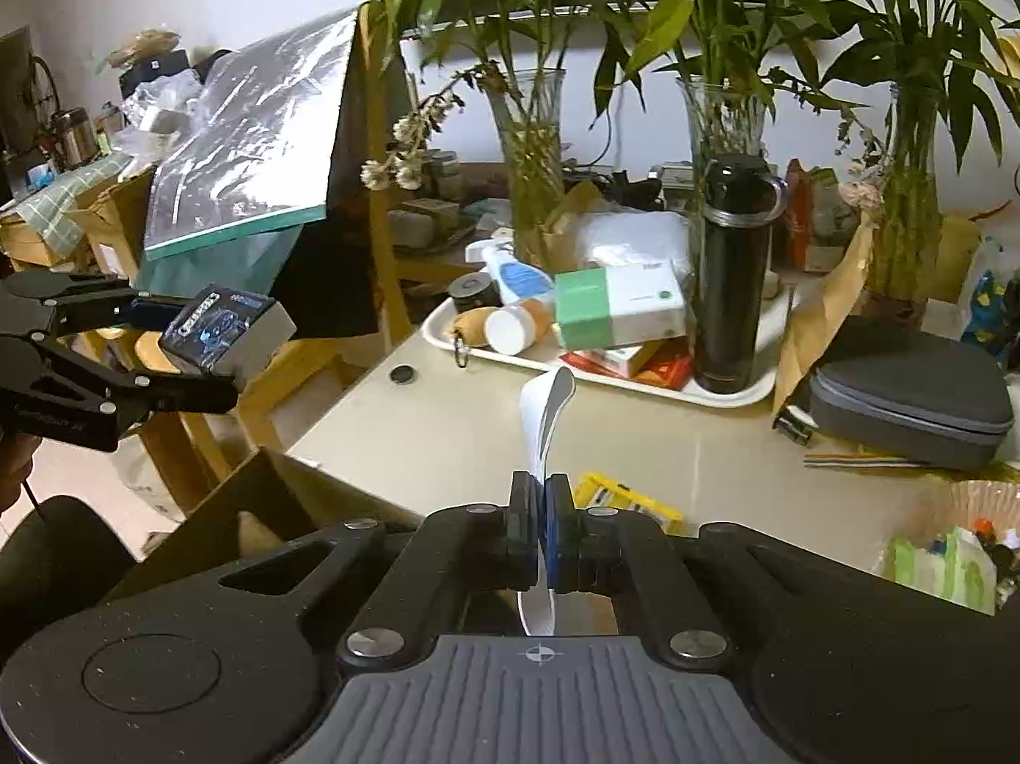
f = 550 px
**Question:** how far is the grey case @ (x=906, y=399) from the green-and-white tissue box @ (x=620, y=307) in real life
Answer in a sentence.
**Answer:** Between the green-and-white tissue box and the grey case, the distance is 11.3 inches.

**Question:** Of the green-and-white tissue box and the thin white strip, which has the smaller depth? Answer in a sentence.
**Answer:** The green-and-white tissue box and the thin white strip differ in depth, and the closer of them is the thin white strip.

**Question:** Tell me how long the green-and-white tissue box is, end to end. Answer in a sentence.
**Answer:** At its longest, the green-and-white tissue box measures roughly 5.1 inches.

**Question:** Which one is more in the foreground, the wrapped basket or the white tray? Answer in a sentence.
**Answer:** Depth-wise, of the wrapped basket and the white tray, the nearer is the wrapped basket.

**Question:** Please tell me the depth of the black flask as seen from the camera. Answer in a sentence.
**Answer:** The estimated depth of the black flask from the camera is 18.6 inches.

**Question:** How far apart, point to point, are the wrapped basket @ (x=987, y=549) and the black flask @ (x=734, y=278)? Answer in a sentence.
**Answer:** The direct distance between the wrapped basket and the black flask works out to 13.1 inches.

